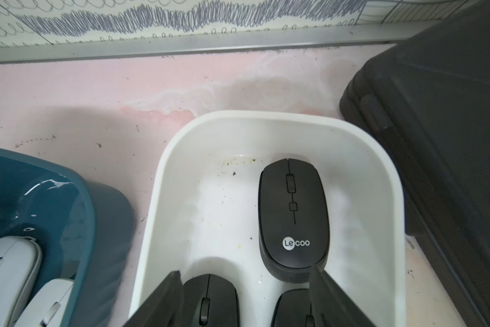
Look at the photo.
- Question for the scene: gripper goes 8 cm ahead in its facing direction — is the black mouse at x=294, y=230 still beyond it?
A. Yes
B. No
- B
- What distance is the white bin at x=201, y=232 from the robot's fingertips?
A. 10.3 cm
B. 5.9 cm
C. 17.9 cm
- A
- teleop check: sideways distance from claw to the black mouse at x=294, y=230?
A. left 3.9 cm
B. right 3.9 cm
- B
